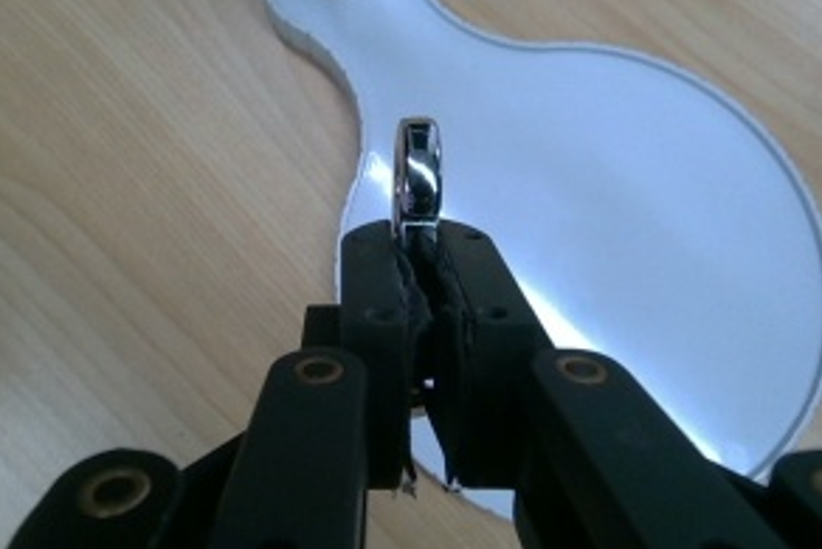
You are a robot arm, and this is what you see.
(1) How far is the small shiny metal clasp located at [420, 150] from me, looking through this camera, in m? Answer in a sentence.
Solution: The estimated depth of the small shiny metal clasp located at [420, 150] from the camera is 0.103 m.
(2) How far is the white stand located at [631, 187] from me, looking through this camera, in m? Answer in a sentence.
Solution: The estimated depth of the white stand located at [631, 187] from the camera is 0.216 m.
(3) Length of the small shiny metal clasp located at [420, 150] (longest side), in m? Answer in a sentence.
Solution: In the real world, the longest dimension of the small shiny metal clasp located at [420, 150] is about 0.019 m.
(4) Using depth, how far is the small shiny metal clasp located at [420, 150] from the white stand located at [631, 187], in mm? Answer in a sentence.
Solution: The white stand located at [631, 187] lies at a distance from the small shiny metal clasp located at [420, 150] of about 143 mm.
